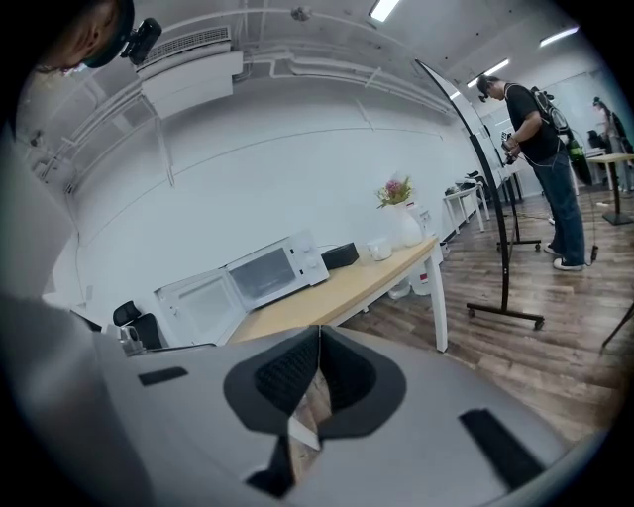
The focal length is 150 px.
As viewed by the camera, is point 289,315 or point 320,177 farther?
point 320,177

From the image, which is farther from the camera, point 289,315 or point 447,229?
point 447,229

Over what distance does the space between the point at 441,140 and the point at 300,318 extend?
4.79 metres

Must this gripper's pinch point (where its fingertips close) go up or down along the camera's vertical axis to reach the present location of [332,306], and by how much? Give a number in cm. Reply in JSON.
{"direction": "down", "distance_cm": 10.9}

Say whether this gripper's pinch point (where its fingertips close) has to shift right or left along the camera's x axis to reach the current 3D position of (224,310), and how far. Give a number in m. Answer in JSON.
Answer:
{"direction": "left", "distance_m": 0.363}

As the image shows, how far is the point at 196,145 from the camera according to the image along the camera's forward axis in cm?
112.4

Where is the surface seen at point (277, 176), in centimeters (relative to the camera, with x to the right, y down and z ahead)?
(-43.3, -77.0, 139.5)

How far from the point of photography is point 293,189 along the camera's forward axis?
1.44m

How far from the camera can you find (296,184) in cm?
145.2

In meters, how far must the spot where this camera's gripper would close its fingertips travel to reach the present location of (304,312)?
0.39

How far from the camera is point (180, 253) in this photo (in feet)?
3.56

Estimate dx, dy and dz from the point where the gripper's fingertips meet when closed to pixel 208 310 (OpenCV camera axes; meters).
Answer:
(-0.366, 0.141, 0.305)

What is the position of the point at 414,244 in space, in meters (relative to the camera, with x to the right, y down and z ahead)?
(0.430, -0.038, 0.617)

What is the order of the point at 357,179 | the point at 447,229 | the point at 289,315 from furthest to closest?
the point at 447,229 > the point at 357,179 > the point at 289,315

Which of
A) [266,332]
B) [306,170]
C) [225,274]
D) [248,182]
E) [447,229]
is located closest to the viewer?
[266,332]

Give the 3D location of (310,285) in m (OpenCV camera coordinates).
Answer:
(-0.049, 0.165, 0.723)

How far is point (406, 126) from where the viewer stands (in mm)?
2126

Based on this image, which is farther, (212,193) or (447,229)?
(447,229)

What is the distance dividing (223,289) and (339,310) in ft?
1.59

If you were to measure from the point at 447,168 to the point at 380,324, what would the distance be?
142.79 inches

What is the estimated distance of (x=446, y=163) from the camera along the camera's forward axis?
2495mm

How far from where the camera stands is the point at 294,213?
4.710ft

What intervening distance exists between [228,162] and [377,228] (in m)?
1.82

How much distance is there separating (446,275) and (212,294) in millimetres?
2093

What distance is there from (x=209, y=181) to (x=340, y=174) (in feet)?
4.59

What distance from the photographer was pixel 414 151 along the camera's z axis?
6.952 feet

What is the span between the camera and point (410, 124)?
2.18 meters
